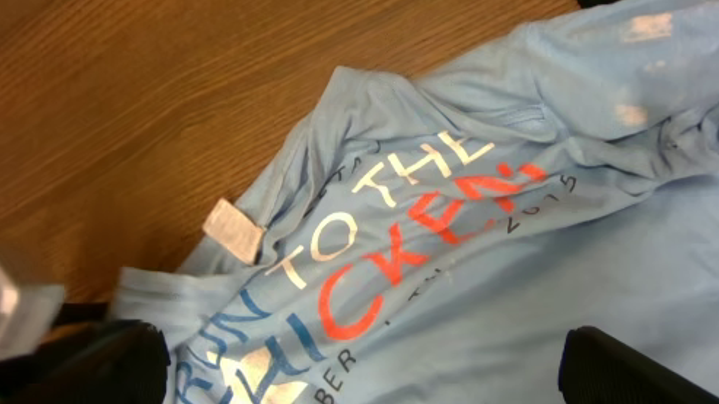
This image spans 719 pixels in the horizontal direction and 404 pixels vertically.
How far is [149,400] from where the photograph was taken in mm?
91

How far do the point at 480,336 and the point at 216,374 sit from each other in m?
0.18

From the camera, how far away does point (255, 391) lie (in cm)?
32.7

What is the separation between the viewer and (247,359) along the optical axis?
329 millimetres

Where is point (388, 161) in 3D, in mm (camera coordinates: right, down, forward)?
(19, -27, 314)

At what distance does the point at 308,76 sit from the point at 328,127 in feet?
0.16

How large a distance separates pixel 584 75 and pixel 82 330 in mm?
329

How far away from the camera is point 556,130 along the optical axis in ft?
0.94

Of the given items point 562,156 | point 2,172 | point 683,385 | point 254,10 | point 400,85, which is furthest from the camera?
point 2,172

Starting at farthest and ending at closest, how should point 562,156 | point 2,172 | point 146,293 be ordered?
point 2,172
point 146,293
point 562,156

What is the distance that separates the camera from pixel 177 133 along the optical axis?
366mm

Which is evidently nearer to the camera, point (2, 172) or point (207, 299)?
point (207, 299)

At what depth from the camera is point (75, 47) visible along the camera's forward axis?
398 millimetres

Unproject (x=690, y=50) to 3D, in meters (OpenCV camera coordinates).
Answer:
(0.182, -0.083, 0.252)

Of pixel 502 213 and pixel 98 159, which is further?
pixel 98 159

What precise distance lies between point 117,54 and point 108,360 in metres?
0.38

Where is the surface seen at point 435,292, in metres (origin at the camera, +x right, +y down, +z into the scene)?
(0.047, 0.056, 0.298)

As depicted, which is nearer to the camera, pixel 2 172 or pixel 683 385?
pixel 683 385

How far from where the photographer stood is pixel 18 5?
1.315 feet

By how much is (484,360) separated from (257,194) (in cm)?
18.8

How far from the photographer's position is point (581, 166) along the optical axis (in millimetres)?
284

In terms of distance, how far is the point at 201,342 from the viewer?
1.104 ft

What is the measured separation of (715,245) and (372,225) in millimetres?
196
